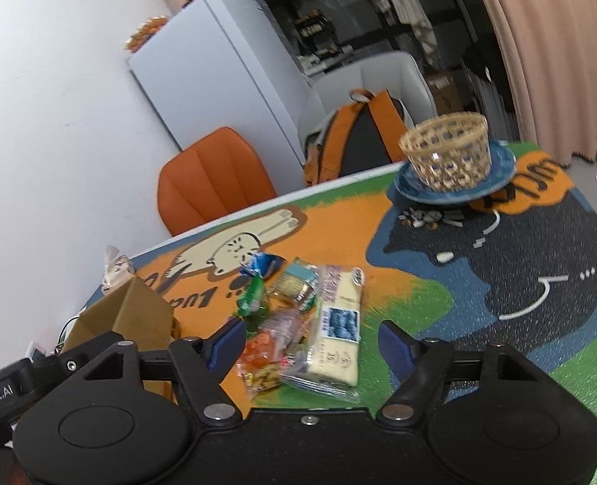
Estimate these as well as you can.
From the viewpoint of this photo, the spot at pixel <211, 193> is 119.5 centimetres away.
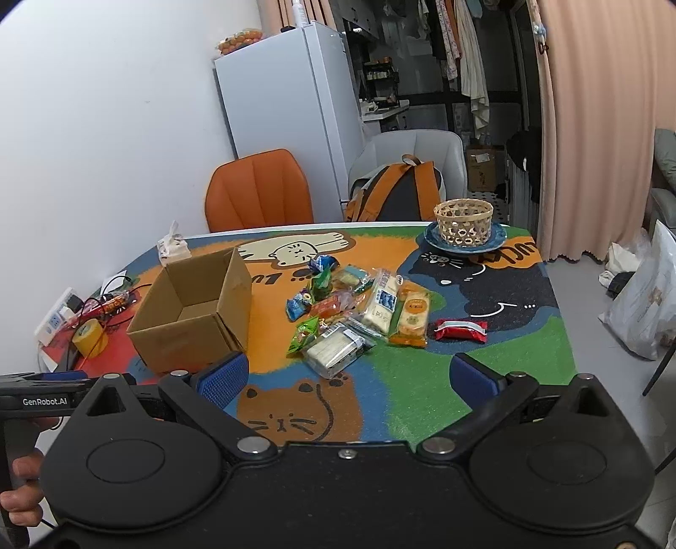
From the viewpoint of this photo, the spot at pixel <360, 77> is 275.4 centimetres away.
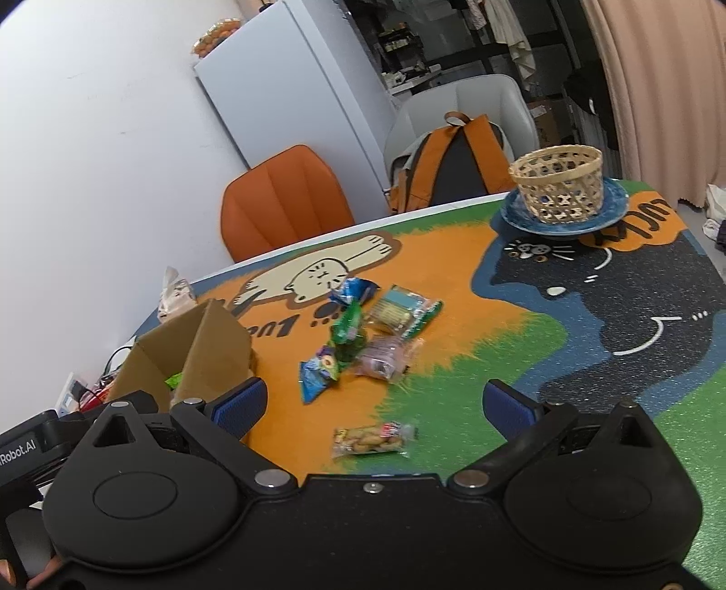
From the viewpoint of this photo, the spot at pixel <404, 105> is 89.0 centimetres away.
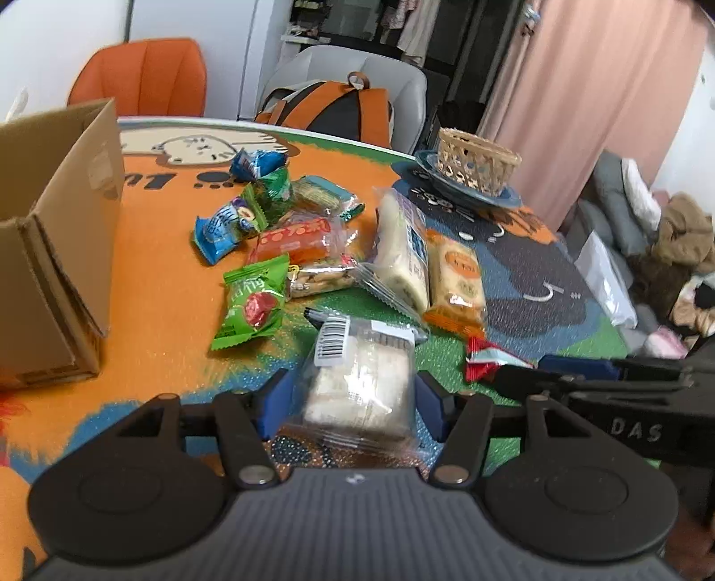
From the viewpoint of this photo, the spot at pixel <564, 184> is 155.6 centimetres away.
